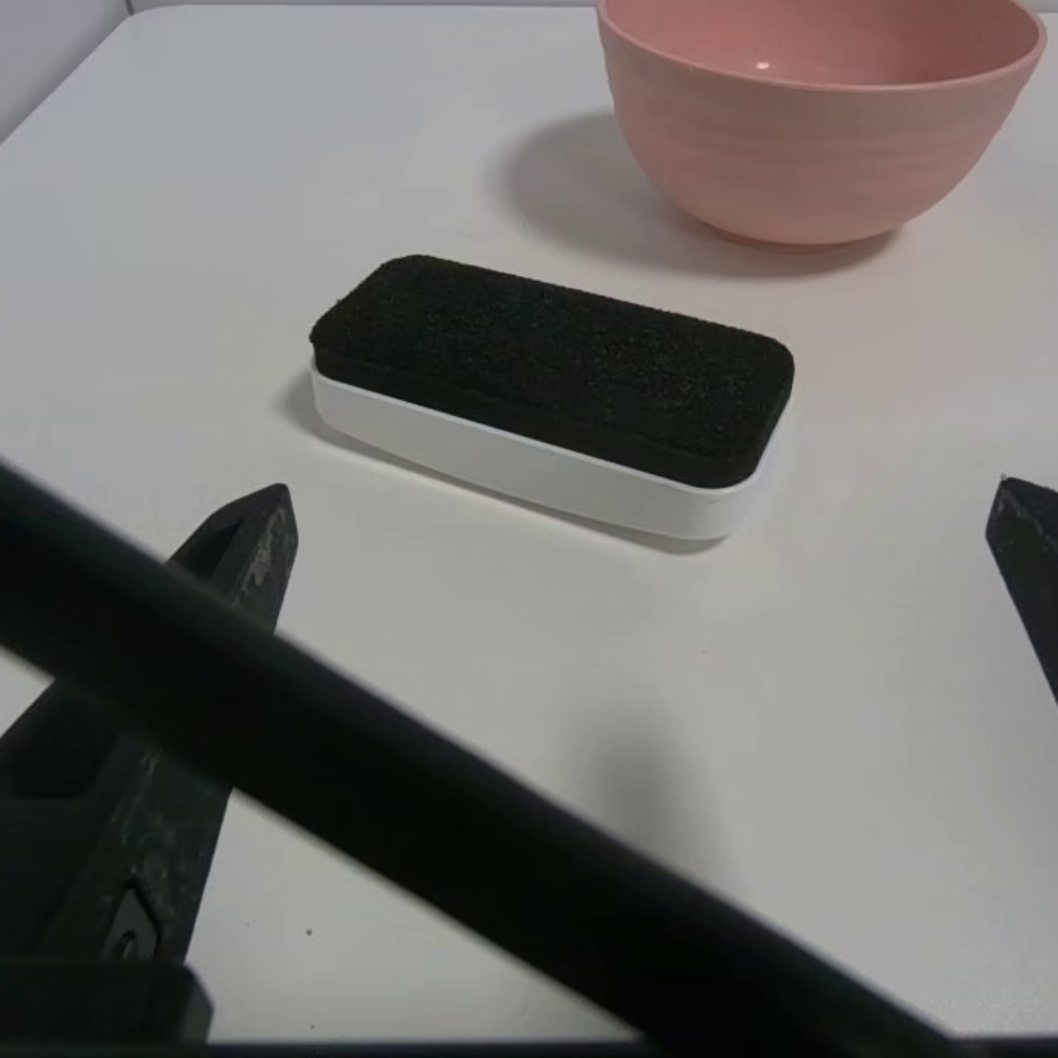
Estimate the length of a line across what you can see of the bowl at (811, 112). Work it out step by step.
Physical size ≈ 12.1 cm
Edge pixels: (619, 124), (1001, 124)
Size in the image = 1001 − 619 = 382 px
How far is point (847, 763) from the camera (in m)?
0.197
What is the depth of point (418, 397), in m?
0.243
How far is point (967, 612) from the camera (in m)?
0.226
